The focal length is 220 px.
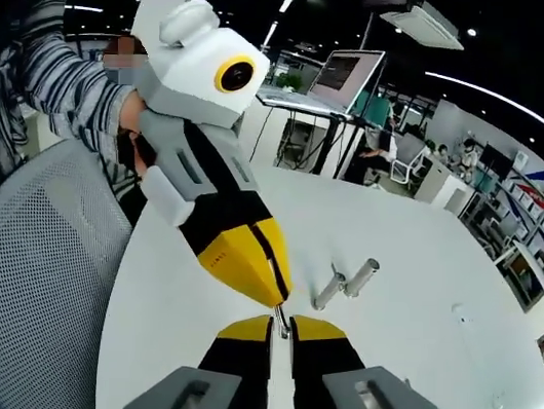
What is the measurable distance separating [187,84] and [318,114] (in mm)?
530

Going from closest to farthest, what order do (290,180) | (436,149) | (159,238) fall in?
(159,238) → (290,180) → (436,149)

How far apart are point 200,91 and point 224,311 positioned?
21.2cm

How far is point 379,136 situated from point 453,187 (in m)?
1.746

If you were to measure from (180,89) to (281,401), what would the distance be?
0.261 m

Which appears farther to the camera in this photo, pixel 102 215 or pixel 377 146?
pixel 377 146

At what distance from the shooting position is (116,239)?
0.236 metres

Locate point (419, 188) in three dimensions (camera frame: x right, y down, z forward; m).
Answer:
(2.356, -0.298, 2.904)

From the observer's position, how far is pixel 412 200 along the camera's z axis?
694 millimetres

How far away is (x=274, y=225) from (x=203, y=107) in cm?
8.9

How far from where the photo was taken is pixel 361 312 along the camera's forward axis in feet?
0.832

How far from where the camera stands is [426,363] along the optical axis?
0.187m

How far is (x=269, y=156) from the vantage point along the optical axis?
2.072 m

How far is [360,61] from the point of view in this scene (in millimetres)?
534

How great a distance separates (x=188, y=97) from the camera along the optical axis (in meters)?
0.111

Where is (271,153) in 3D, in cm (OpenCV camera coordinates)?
(-0.4, -49.0, 205.4)

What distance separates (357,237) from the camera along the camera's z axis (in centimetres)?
39.7

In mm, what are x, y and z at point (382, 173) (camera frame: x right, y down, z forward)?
(1228, -366, 2193)

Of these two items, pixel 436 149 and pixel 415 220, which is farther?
pixel 436 149

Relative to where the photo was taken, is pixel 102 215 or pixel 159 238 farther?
pixel 159 238

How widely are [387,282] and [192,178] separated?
13.66 inches

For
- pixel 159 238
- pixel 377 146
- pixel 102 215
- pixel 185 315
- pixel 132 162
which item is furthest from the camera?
pixel 377 146

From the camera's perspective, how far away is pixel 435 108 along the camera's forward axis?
13.307 ft
